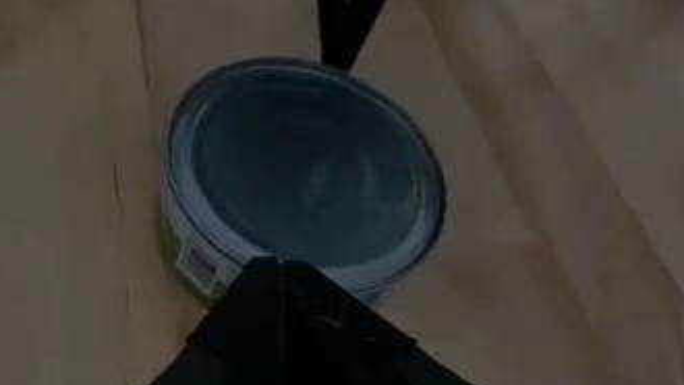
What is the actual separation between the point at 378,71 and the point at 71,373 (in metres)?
0.17

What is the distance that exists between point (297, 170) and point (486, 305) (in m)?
0.08

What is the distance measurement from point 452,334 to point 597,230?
85 millimetres

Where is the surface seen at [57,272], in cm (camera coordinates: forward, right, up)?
(18.7, -8.3, -2.4)

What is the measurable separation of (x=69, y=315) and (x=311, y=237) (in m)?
0.07

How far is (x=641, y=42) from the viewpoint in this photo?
365 mm

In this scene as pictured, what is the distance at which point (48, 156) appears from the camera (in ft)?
0.69

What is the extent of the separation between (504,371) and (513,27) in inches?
7.14

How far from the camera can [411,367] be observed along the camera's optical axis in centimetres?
7.2

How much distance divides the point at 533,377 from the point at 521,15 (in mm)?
193

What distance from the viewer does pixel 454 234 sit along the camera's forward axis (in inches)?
9.75

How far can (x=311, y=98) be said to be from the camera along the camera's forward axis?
205 mm

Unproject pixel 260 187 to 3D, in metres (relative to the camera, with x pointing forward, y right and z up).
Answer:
(0.190, -0.024, 0.001)

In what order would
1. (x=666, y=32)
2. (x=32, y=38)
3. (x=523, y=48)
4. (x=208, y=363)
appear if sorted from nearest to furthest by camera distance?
1. (x=208, y=363)
2. (x=32, y=38)
3. (x=523, y=48)
4. (x=666, y=32)

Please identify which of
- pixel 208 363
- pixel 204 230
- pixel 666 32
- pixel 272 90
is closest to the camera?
pixel 208 363

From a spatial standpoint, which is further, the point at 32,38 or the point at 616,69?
the point at 616,69

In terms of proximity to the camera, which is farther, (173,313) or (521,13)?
(521,13)

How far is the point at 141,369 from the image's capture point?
0.18 m

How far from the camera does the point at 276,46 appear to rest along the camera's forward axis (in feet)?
0.91

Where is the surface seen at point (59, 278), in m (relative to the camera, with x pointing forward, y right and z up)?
(0.186, -0.083, -0.025)

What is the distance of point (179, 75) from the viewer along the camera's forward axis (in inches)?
9.79

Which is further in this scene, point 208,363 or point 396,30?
point 396,30

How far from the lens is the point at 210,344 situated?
73mm
